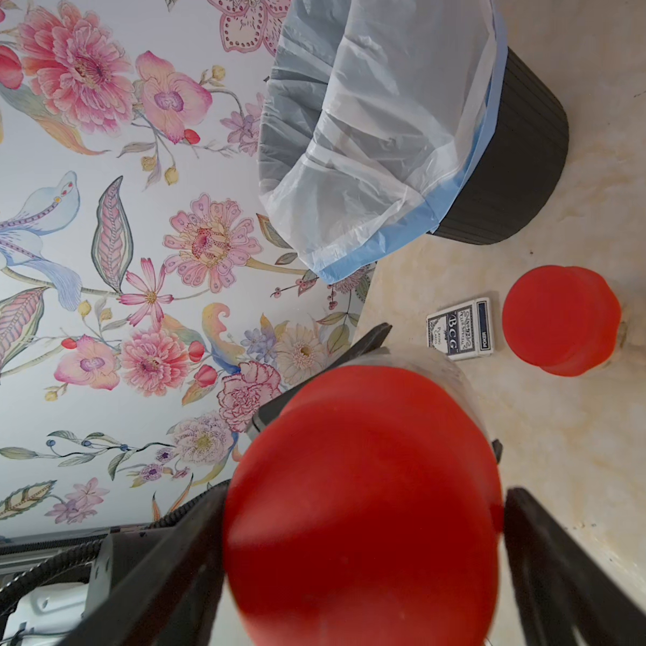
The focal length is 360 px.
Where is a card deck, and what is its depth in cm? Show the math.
Position in the image: (461, 333)
Endpoints: (458, 304), (461, 359)
Apparent size = sqrt((461 - 458)^2 + (359 - 304)^2) = 55 px
Physical size ≈ 6.6 cm
Depth = focal length * physical size / apparent size = 360 * 6.6 / 55 = 43.2 cm
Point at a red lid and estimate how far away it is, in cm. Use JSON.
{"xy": [360, 503], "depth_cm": 7.6}
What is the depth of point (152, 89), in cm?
50.7
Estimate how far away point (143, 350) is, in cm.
61.9
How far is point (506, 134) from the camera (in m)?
0.33
